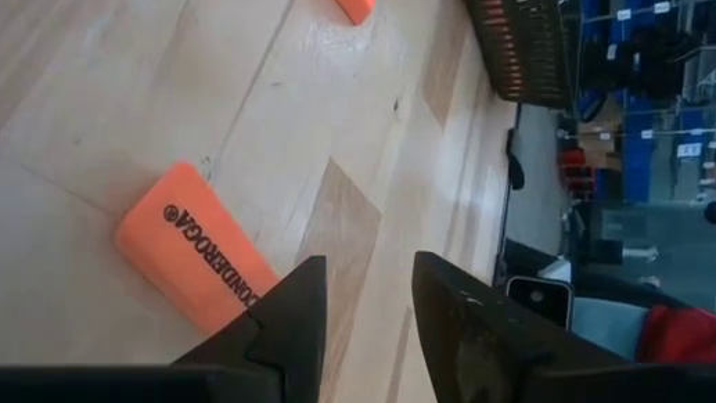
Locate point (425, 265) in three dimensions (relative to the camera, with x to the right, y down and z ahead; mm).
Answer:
(15, 14, 99)

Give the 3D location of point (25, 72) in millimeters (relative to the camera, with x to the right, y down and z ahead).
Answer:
(-87, -34, 111)

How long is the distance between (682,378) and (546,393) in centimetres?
2.0

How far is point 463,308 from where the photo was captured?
0.254 ft

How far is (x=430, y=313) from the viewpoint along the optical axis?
0.306 ft

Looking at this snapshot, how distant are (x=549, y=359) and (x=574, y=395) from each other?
0.035 ft

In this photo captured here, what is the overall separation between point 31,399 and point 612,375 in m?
0.051

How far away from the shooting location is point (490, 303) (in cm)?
7.8

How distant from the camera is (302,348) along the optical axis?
2.69 inches

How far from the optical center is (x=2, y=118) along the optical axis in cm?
10.8

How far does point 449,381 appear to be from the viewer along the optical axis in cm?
8.5

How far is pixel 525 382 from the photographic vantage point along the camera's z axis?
0.059 metres

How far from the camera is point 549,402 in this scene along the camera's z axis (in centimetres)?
5.4
